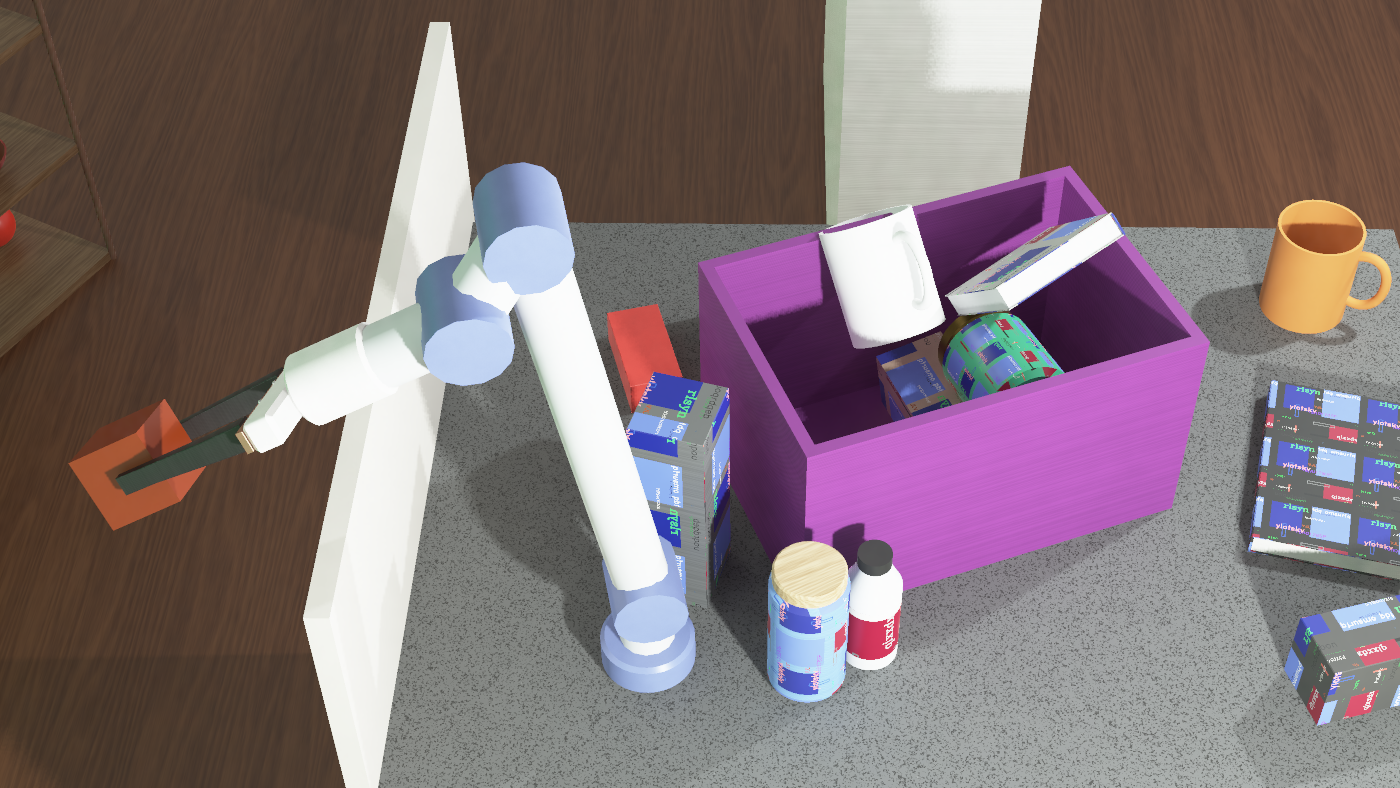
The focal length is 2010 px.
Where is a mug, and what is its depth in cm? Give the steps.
Location: (1313, 278)
Edge pixels: (1314, 332), (1345, 207)
Span in pixels = √((1345 − 1314)² + (332 − 207)²) = 129 px
True span ≈ 13.1 cm
Distance = focal length × true span / span in pixels = 2010 × 13.1 / 129 = 204.1 cm
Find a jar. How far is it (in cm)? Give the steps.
Location: (808, 621)
Edge pixels: (768, 620), (847, 622)
Span in pixels = √((847 − 768)² + (622 − 620)²) = 79 px
True span ≈ 6.6 cm
Distance = focal length × true span / span in pixels = 2010 × 6.6 / 79 = 167.9 cm
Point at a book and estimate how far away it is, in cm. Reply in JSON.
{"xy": [1035, 265], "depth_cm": 171.3}
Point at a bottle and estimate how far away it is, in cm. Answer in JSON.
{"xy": [873, 607], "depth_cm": 172.1}
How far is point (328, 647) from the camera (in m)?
1.535
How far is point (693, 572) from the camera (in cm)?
180.3
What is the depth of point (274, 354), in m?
3.214
